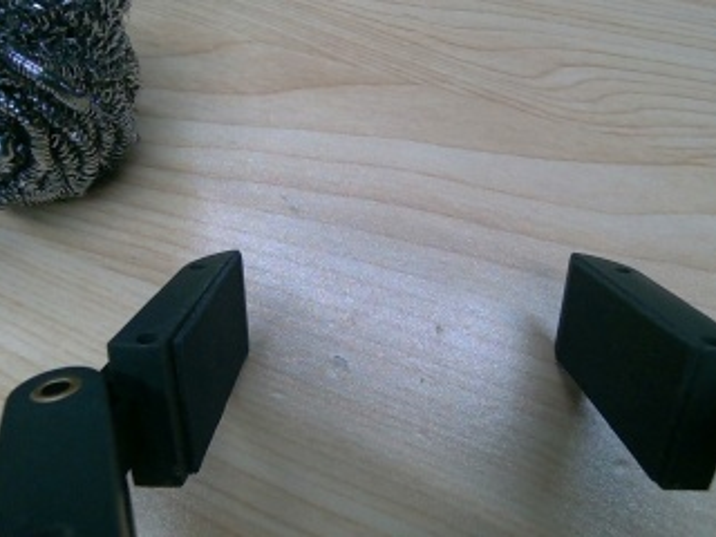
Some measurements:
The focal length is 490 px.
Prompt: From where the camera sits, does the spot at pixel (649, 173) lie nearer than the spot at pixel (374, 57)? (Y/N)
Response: Y.

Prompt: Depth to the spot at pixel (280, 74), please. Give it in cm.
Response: 14.6 centimetres.

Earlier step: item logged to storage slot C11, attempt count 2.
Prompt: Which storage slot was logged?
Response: Slot C11

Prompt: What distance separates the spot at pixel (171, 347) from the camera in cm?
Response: 6.3 centimetres.

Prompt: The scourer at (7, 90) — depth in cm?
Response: 9.2 centimetres.

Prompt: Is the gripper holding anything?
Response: No, there is nothing between its fingers.

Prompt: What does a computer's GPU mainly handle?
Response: Graphics processing

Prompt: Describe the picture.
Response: Black gripper fingers are open over a light wood-grain surface, with a shiny metal scourer at the upper left.

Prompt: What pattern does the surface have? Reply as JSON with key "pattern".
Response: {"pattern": "wood grain"}

